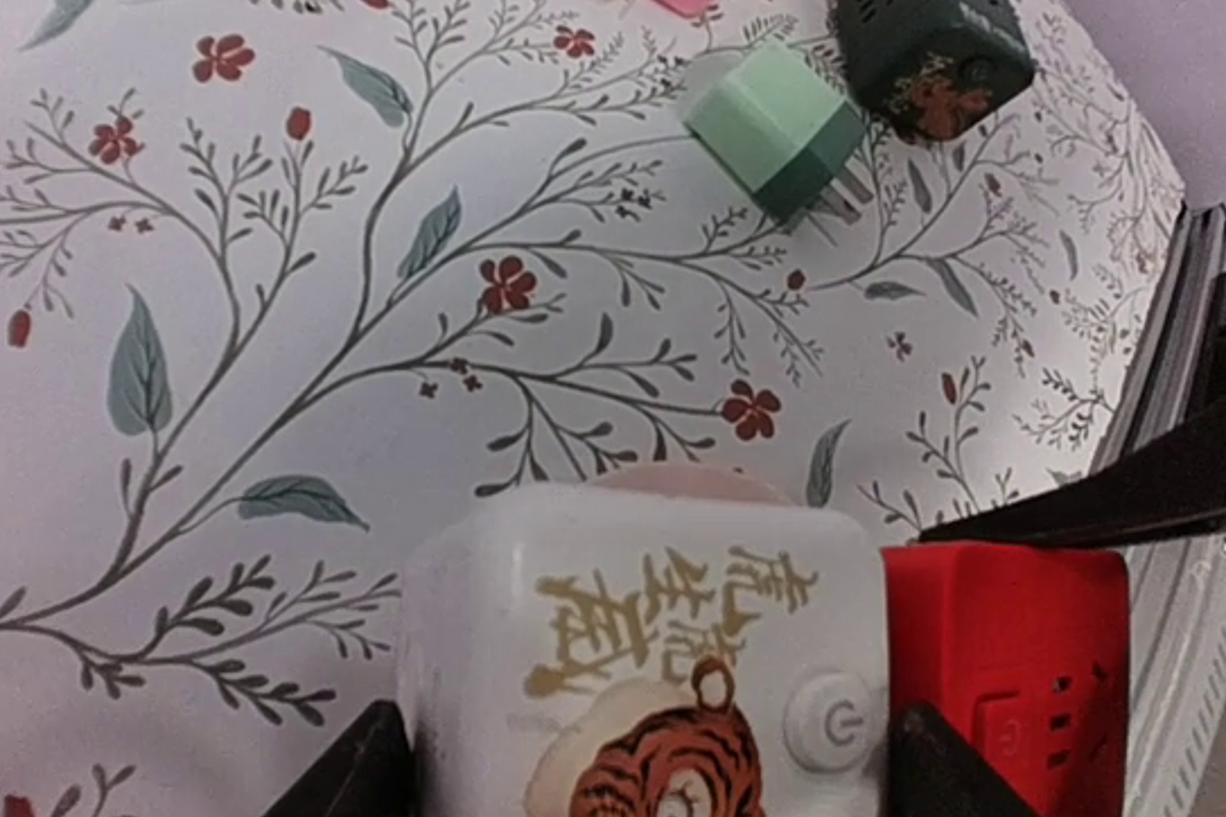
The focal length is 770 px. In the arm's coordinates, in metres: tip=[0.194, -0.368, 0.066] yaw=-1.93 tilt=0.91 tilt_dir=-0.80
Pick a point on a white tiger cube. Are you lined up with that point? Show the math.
White tiger cube: at (658, 693)
Spot straight below the gripper: (650, 753)
Offset right in the picture ~ -0.009 m
Offset up in the picture ~ 0.009 m
Picture right, in the arm's axes = (cos(yaw), sin(yaw)) = (cos(-1.93), sin(-1.93)) = (-0.352, -0.936)
Picture up, in the arm's axes = (-sin(yaw), cos(yaw)) = (0.936, -0.352)
Move = offset right * picture right + offset up * picture up = -0.009 * (-0.352, -0.936) + 0.009 * (0.936, -0.352) = (0.012, 0.005) m
New position = tip + move = (0.194, -0.368) + (0.012, 0.005) = (0.206, -0.363) m
Distance to move = sqrt(0.012**2 + 0.005**2) = 0.013 m
Lined up (within 0.02 m)? 0.013 < 0.02, so yes
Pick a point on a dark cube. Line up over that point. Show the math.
Dark cube: at (931, 32)
Spot straight below the gripper: (650, 753)
Offset right in the picture ~ 0.126 m
Offset up in the picture ~ 0.209 m
Picture right, in the arm's axes = (cos(yaw), sin(yaw)) = (cos(-1.93), sin(-1.93)) = (-0.352, -0.936)
Picture up, in the arm's axes = (-sin(yaw), cos(yaw)) = (0.936, -0.352)
Move = offset right * picture right + offset up * picture up = 0.126 * (-0.352, -0.936) + 0.209 * (0.936, -0.352) = (0.151, -0.192) m
New position = tip + move = (0.194, -0.368) + (0.151, -0.192) = (0.345, -0.560) m
Distance to move = sqrt(0.151**2 + (-0.192)**2) = 0.244 m
Lined up before the move (within 0.02 m)? 0.244 >= 0.02, so no
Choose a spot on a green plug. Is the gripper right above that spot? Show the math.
Green plug: at (782, 129)
Spot straight below the gripper: (650, 753)
Offset right in the picture ~ 0.068 m
Offset up in the picture ~ 0.154 m
Picture right, in the arm's axes = (cos(yaw), sin(yaw)) = (cos(-1.93), sin(-1.93)) = (-0.352, -0.936)
Picture up, in the arm's axes = (-sin(yaw), cos(yaw)) = (0.936, -0.352)
Move = offset right * picture right + offset up * picture up = 0.068 * (-0.352, -0.936) + 0.154 * (0.936, -0.352) = (0.120, -0.118) m
New position = tip + move = (0.194, -0.368) + (0.120, -0.118) = (0.314, -0.486) m
Distance to move = sqrt(0.120**2 + (-0.118)**2) = 0.168 m
Lined up (within 0.02 m)? 0.168 >= 0.02, so no
